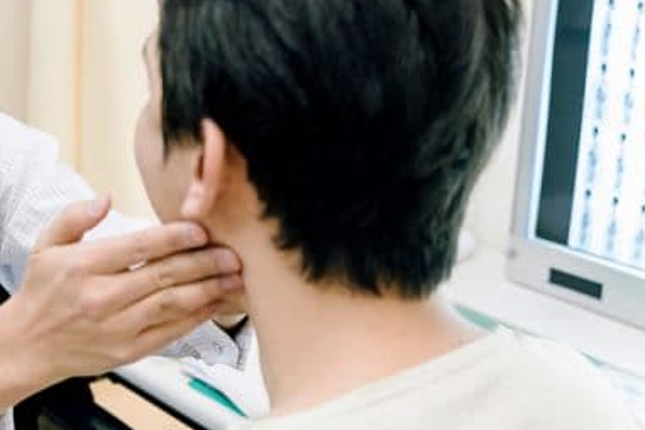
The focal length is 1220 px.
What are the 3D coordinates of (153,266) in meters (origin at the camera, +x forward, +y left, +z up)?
(0.94, 0.13, -0.04)

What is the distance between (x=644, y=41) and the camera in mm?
1647

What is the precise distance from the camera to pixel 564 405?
82 centimetres

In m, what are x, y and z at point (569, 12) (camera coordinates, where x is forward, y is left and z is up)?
(1.71, -0.33, 0.28)

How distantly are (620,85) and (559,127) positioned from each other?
11 centimetres

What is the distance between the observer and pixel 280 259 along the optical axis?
0.84 meters

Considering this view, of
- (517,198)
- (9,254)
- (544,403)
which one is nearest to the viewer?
(544,403)

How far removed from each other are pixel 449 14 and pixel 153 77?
0.20 metres

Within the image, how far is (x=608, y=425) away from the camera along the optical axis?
84 centimetres

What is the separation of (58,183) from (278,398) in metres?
0.68

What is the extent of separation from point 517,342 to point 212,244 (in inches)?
9.1

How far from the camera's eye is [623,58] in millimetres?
1675

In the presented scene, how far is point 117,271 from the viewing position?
3.17 ft

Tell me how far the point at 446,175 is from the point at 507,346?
0.40ft

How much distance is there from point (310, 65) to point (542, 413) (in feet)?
0.89

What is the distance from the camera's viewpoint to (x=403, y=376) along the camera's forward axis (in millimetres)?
771

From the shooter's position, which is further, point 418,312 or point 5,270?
point 5,270

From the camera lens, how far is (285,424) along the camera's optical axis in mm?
744

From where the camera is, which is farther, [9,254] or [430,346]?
[9,254]

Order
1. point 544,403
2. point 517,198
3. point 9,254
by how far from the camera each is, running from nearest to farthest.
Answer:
point 544,403 < point 9,254 < point 517,198

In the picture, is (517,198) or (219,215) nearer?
(219,215)

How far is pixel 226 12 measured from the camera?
0.75 meters

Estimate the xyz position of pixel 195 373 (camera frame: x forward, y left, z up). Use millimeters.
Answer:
(1544, 162, -202)
